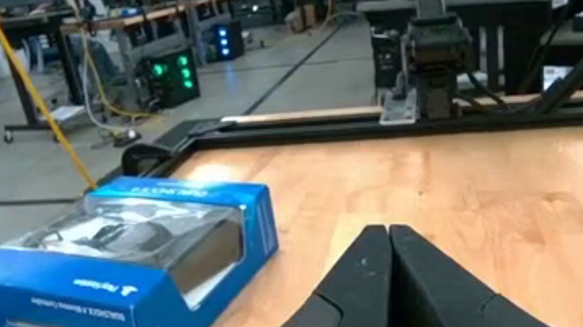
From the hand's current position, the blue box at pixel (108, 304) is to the left.
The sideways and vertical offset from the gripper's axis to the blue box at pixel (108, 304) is 15.1 cm to the left and 13.7 cm down.
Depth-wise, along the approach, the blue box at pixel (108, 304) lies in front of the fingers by 17.8 cm.
